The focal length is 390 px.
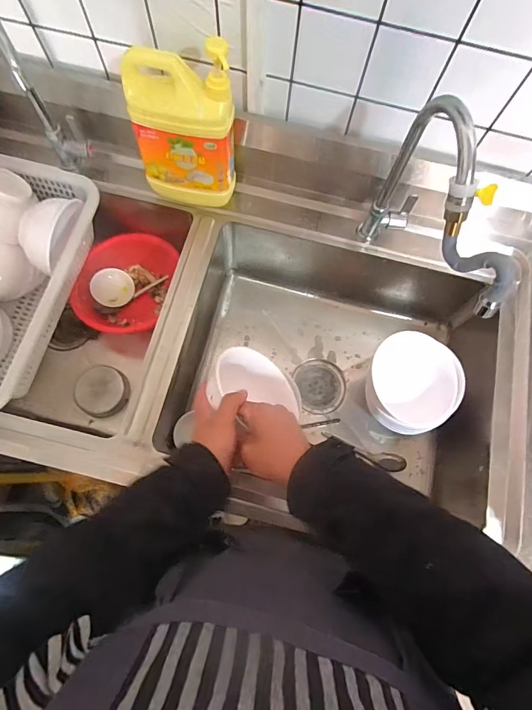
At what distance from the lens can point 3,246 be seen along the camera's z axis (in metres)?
0.683

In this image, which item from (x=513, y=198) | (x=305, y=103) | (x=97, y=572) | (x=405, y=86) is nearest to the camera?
(x=97, y=572)

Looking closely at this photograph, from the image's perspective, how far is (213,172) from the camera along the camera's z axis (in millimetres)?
610

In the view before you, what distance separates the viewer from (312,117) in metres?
0.634

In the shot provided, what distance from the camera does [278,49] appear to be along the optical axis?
21.25 inches

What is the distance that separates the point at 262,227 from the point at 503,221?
1.477 feet

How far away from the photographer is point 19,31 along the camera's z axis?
0.613 meters

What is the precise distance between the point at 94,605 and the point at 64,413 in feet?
1.673

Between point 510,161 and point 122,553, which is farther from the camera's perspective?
point 510,161

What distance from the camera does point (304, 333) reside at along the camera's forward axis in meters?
0.850

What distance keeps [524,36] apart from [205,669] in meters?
0.701

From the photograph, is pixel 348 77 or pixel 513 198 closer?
pixel 348 77

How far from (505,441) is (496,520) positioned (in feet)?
0.382

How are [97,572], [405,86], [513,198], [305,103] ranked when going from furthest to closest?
[513,198], [305,103], [405,86], [97,572]

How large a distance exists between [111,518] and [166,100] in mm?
522

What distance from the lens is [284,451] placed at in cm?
46.7

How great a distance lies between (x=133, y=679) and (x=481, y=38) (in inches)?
28.00

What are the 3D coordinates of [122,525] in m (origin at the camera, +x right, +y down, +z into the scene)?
(-0.140, 0.165, 0.378)

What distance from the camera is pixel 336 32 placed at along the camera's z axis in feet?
1.673

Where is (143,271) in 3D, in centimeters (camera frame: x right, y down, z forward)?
(-27.5, -18.8, 87.8)

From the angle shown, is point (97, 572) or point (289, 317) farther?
point (289, 317)

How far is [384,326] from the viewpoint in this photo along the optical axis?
0.854m

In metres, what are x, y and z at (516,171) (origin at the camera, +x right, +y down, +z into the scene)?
(0.408, -0.299, 0.635)
